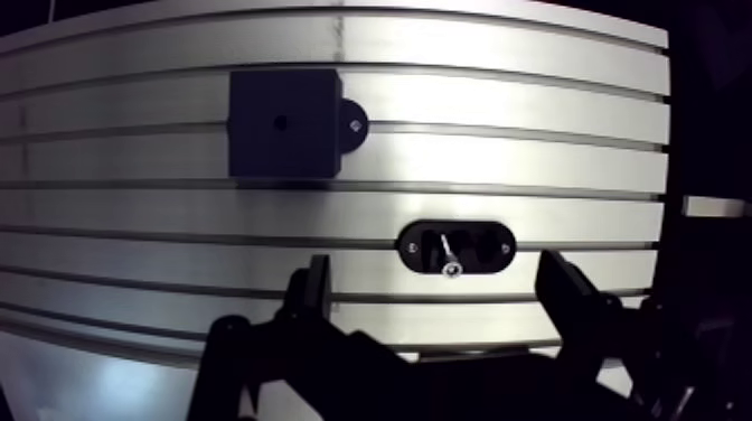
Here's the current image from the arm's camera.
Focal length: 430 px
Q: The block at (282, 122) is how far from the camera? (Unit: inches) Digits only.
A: 11.2
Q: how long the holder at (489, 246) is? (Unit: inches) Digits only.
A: 4.1
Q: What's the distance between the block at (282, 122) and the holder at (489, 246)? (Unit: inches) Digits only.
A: 7.5
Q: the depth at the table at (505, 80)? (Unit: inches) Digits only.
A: 13.6
